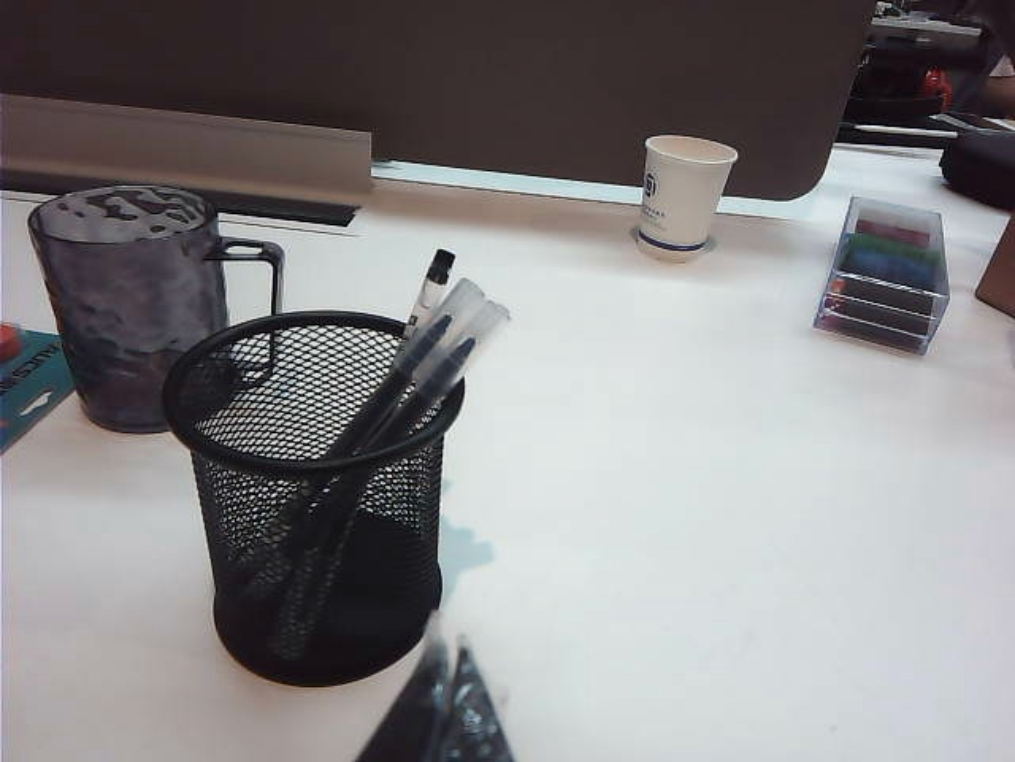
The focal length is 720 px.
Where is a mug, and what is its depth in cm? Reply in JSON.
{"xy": [132, 254], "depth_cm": 30.2}
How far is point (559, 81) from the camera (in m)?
0.646
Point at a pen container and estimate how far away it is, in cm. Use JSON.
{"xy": [322, 543], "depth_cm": 21.5}
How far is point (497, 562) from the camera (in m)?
0.300
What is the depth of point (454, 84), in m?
0.651
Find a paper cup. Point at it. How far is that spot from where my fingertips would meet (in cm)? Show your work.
Where the fingertips would meet: at (449, 659), depth ≈ 9.6 cm
Paper cup: at (685, 167), depth ≈ 55.2 cm
Forward = object depth - fingertip depth = 55.2 - 9.6 = 45.6 cm
Right of the fingertips ≈ 13.8 cm
Down from the fingertips ≈ -19.8 cm
Distance = √(forward² + right² + down²) = √(45.6² + 13.8² + (-19.8)²) = 51.6 cm
